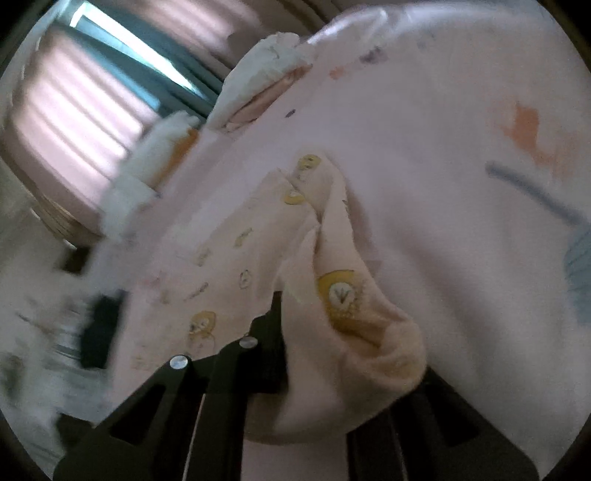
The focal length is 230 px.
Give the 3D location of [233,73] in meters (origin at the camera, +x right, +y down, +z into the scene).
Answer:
(-0.165, -0.442, 0.468)

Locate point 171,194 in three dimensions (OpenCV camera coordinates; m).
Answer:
(-0.358, -0.132, 0.581)

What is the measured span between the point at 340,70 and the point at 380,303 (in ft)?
1.32

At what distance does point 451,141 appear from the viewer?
0.353 ft

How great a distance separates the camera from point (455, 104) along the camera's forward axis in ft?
0.37

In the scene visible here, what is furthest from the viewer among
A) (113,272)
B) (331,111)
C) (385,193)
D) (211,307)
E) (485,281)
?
(113,272)

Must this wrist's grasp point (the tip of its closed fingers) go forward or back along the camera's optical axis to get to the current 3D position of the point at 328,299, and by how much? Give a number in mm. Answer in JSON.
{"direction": "back", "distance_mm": 42}

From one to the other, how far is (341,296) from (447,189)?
80 millimetres

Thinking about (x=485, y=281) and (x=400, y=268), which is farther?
(x=400, y=268)

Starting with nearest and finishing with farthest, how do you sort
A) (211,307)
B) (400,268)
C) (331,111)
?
(400,268) < (211,307) < (331,111)

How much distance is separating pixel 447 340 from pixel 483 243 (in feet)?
0.14

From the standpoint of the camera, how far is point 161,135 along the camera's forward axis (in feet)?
2.04

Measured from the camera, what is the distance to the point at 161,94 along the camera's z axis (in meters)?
0.95

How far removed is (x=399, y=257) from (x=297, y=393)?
77 mm

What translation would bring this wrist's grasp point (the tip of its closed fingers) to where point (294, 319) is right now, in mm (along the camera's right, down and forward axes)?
(-1, -6, -45)

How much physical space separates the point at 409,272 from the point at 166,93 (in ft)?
4.83

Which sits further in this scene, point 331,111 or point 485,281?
point 331,111

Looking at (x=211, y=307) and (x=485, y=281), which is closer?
(x=485, y=281)

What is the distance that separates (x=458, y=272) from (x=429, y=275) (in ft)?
0.04

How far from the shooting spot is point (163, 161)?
0.62 meters

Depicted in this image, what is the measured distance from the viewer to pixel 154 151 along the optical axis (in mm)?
602

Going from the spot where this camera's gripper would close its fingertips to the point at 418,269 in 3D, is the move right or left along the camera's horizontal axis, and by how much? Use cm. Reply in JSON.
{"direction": "right", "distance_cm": 5.5}

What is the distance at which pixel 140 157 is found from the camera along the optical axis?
0.59 meters

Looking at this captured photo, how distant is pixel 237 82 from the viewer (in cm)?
43.6

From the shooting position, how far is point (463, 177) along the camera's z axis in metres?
0.09

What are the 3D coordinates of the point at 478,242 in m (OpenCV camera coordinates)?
(0.080, 0.001, 0.075)

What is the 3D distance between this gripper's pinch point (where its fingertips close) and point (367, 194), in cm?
8.1
